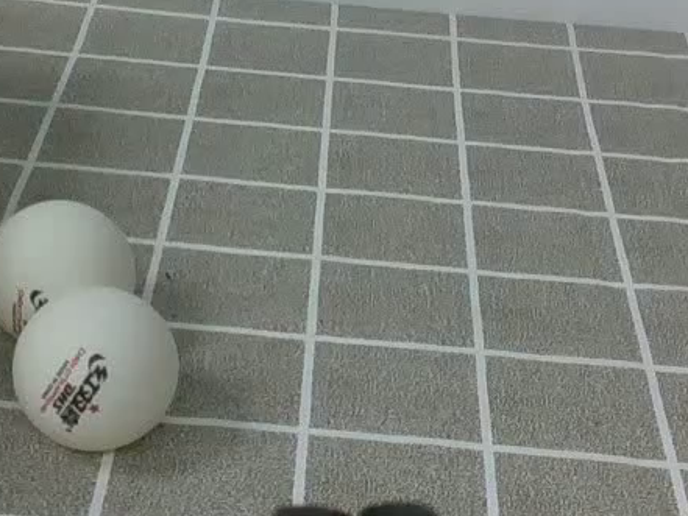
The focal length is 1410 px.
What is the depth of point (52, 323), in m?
0.34
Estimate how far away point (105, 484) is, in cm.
33.8
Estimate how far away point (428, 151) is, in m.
0.47
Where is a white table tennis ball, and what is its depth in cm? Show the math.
Position in the image: (94, 349)
Edges: (16, 395), (174, 343)
Size in pixels = √((174 − 16)² + (395 − 343)²) = 166 px
Real size ≈ 4.0 cm
Depth = focal length × real size / size in pixels = 1410 × 4.0 / 166 = 34.0 cm
